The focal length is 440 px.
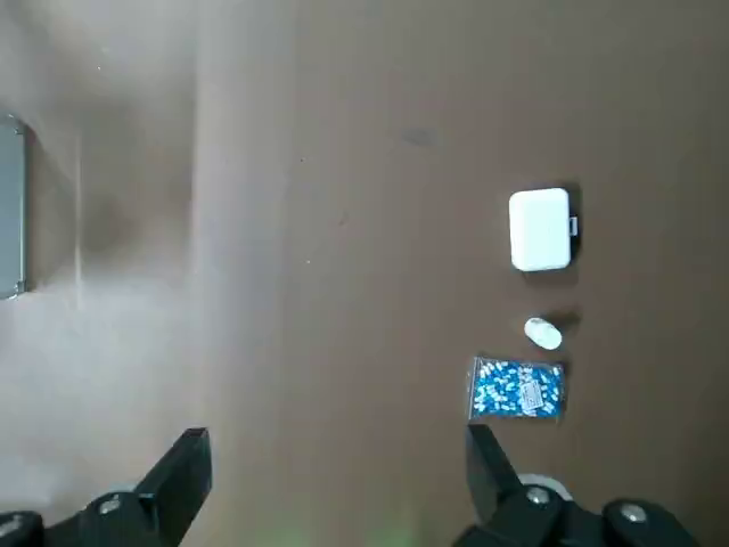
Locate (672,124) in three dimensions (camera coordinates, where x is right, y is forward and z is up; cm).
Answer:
(42.2, 60.2, 20.8)

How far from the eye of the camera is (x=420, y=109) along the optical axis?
600 mm

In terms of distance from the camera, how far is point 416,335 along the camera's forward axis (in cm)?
64.5

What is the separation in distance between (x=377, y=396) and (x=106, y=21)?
25.16 inches

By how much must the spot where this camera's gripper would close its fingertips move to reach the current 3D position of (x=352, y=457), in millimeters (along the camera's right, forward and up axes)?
(-12, 518, -224)

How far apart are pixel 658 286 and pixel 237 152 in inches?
24.84

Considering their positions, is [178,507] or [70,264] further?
[70,264]

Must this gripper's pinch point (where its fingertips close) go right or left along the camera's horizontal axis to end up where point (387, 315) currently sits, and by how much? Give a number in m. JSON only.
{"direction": "right", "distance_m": 0.040}

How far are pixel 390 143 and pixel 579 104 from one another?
26.4 cm

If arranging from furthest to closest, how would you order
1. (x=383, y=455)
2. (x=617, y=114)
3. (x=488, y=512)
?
(x=383, y=455) > (x=617, y=114) > (x=488, y=512)

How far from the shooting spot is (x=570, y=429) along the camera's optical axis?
2.183ft

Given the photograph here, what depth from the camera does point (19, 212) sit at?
607 mm

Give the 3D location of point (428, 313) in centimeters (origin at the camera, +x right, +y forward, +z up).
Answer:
(9.1, 64.1, -5.6)

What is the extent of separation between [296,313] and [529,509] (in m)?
0.566

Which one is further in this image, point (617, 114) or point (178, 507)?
point (617, 114)

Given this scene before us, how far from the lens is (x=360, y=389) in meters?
0.658

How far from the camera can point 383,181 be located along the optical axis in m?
0.614

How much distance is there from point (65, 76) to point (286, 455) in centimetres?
62.1

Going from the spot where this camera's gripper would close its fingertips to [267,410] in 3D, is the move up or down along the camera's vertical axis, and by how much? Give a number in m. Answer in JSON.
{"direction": "down", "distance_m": 0.149}

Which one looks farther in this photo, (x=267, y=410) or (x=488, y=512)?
(x=267, y=410)

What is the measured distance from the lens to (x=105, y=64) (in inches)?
23.33

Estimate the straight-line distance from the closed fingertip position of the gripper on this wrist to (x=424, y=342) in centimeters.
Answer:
50.2

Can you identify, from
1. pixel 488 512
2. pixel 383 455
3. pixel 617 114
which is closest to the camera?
pixel 488 512

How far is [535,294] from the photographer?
2.088 ft

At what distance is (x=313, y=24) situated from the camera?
585mm

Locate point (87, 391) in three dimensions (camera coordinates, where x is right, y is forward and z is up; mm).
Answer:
(-420, 659, -175)

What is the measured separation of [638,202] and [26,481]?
3.297 feet
